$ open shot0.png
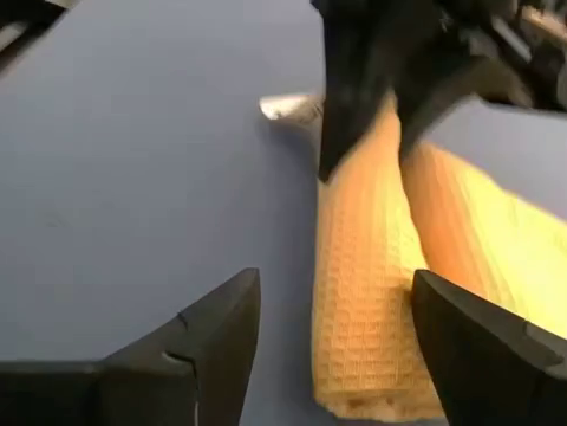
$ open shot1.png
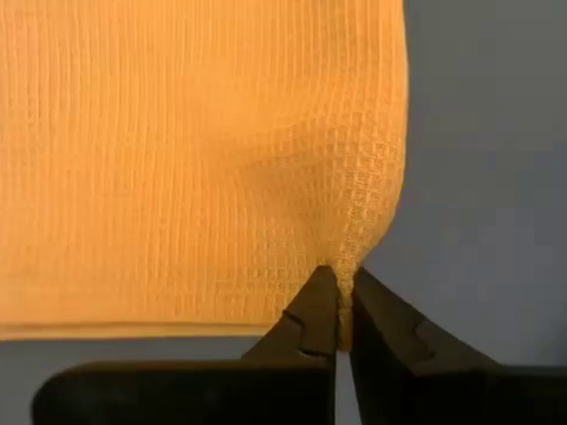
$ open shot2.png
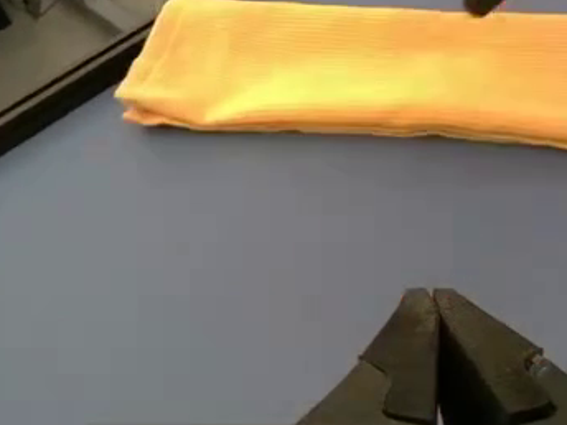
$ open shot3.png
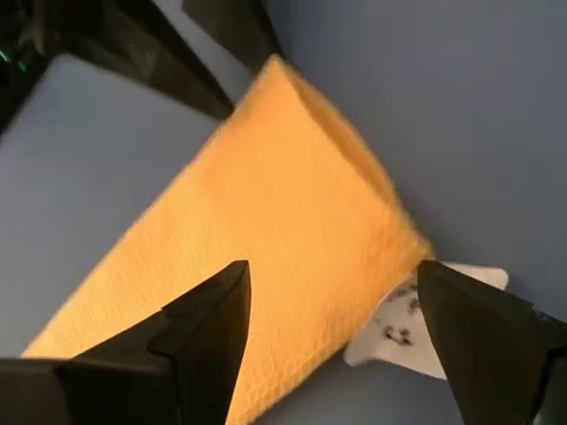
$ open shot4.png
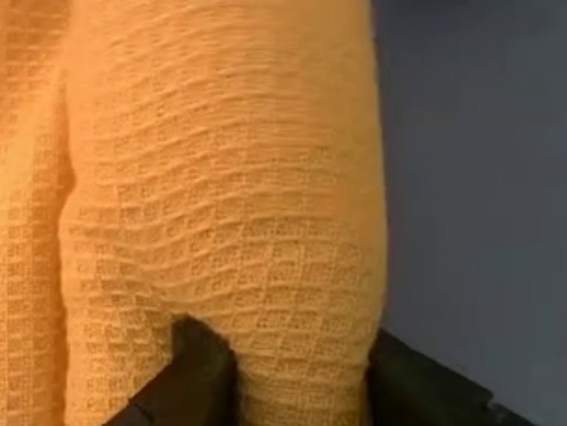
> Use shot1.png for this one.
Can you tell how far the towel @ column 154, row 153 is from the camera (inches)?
6.0 inches.
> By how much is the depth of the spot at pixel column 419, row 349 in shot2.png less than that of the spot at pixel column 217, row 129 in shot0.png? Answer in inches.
3.9 inches.
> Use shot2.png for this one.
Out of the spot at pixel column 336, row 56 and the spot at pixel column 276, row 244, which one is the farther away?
The spot at pixel column 336, row 56.
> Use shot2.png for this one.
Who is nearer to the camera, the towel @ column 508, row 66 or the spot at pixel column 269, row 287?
The spot at pixel column 269, row 287.
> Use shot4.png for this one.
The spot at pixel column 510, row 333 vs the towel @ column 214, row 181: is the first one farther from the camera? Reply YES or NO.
YES.
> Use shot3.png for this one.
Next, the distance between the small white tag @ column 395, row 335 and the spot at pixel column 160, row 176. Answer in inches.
6.5 inches.
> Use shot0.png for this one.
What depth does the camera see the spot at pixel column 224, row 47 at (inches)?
8.7 inches.
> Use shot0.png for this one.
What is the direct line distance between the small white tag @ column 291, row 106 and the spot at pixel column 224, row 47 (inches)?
2.3 inches.
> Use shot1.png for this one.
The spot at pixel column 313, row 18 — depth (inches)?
5.4 inches.
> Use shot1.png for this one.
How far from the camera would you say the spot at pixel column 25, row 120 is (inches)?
5.8 inches.
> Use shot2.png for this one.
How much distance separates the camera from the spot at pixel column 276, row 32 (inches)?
15.1 inches.
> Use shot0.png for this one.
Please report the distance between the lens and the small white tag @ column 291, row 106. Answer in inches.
7.8 inches.
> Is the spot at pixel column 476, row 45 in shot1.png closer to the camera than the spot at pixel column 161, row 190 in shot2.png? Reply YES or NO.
YES.
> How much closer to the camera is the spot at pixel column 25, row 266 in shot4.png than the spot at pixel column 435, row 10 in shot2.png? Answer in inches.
11.1 inches.
